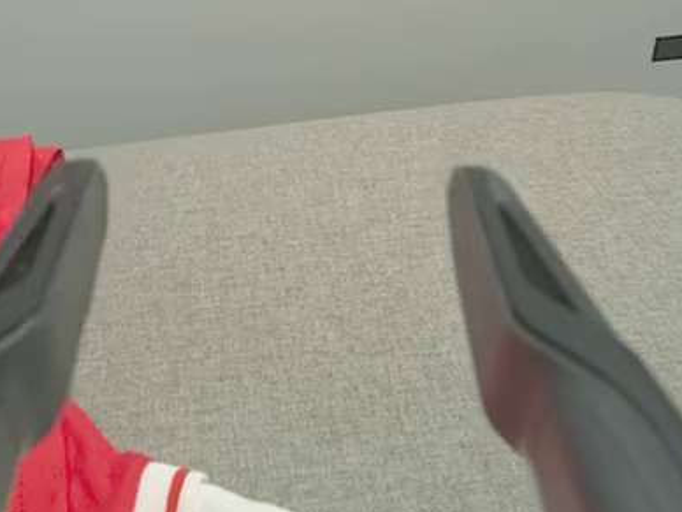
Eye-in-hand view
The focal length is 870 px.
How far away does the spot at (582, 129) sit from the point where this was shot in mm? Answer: 450 millimetres
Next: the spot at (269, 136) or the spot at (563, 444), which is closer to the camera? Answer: The spot at (563, 444)
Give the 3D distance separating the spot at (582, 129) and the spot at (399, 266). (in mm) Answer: 154 millimetres
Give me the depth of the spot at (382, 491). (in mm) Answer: 272 millimetres
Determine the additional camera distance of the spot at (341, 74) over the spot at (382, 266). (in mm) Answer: 278 millimetres
